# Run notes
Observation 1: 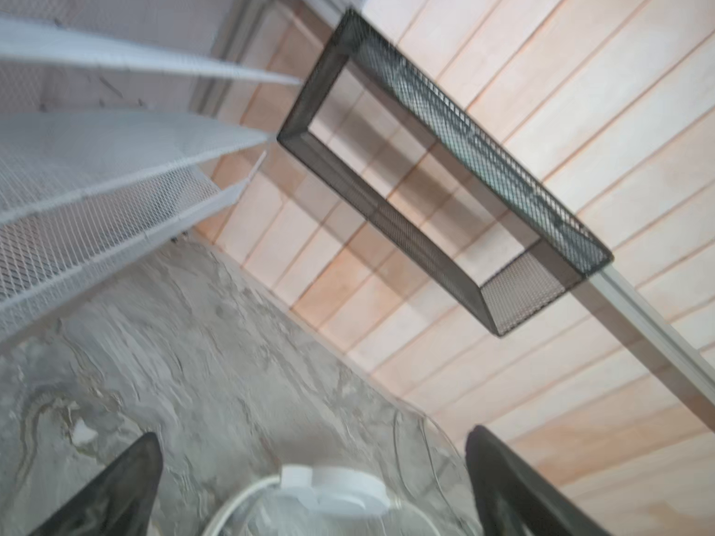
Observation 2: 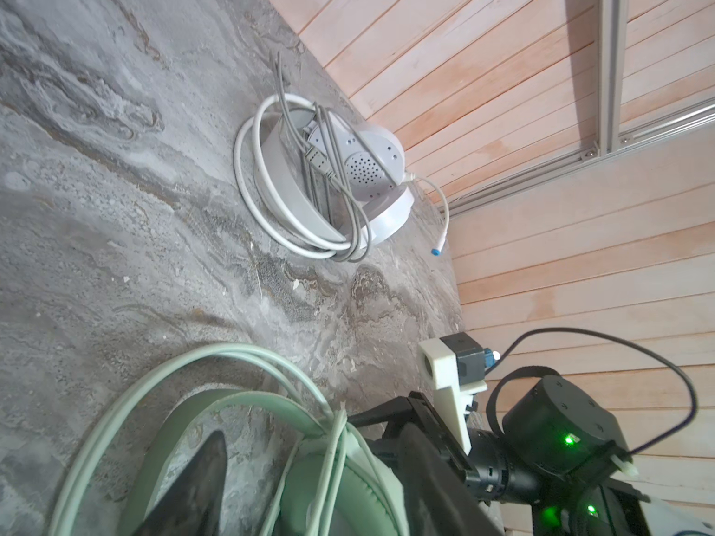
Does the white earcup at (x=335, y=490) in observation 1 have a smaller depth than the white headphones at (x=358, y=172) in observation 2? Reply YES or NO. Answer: YES
